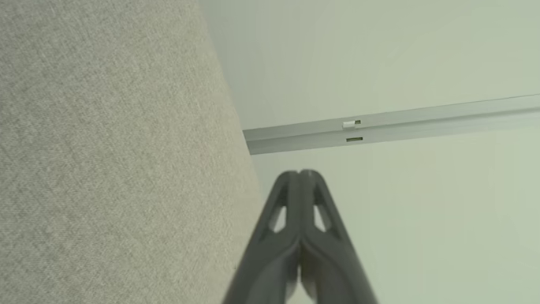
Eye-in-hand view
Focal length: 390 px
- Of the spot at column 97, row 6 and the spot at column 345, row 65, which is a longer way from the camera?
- the spot at column 345, row 65
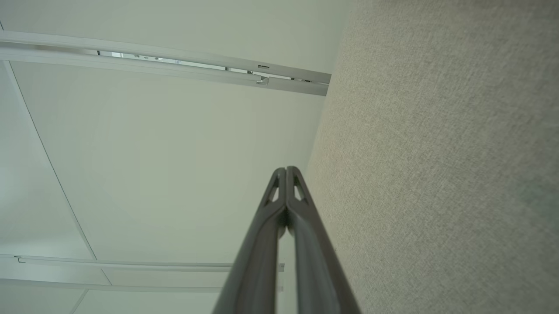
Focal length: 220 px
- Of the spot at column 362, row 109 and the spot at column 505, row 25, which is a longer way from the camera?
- the spot at column 362, row 109
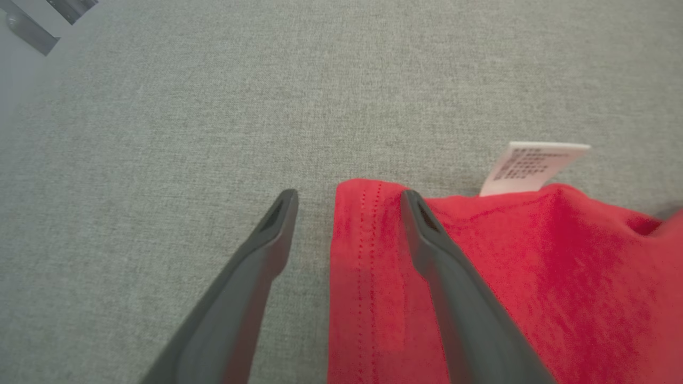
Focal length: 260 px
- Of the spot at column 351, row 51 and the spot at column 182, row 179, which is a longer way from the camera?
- the spot at column 351, row 51
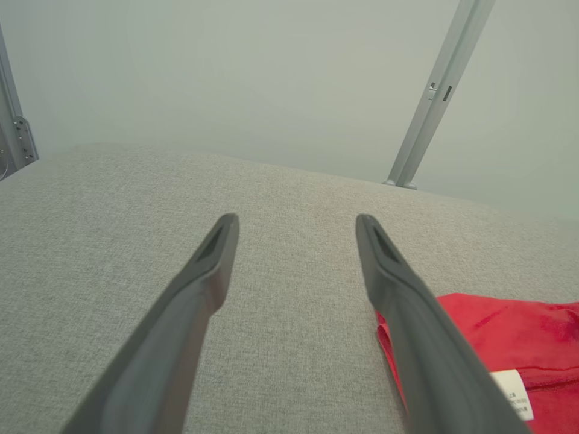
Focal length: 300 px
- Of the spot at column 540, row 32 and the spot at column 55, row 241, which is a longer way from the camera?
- the spot at column 540, row 32
